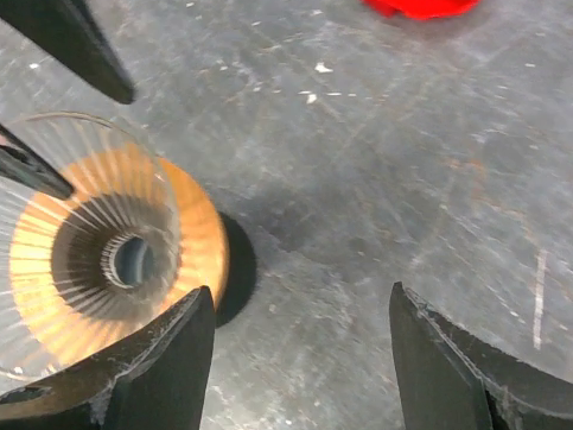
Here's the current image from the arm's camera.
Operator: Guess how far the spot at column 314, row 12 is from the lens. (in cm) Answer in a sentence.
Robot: The spot at column 314, row 12 sits 40.4 cm from the camera.
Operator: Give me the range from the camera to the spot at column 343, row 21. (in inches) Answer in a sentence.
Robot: The spot at column 343, row 21 sits 15.8 in from the camera.
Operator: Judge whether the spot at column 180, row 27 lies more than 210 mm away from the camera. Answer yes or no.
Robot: Yes.
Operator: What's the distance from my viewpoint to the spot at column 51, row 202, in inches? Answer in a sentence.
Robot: The distance from the camera to the spot at column 51, row 202 is 9.4 in.
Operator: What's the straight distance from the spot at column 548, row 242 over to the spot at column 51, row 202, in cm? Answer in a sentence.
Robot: Measured point to point, the spot at column 548, row 242 and the spot at column 51, row 202 are 31.9 cm apart.
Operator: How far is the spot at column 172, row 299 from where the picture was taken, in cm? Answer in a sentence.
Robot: The distance from the camera to the spot at column 172, row 299 is 22.7 cm.
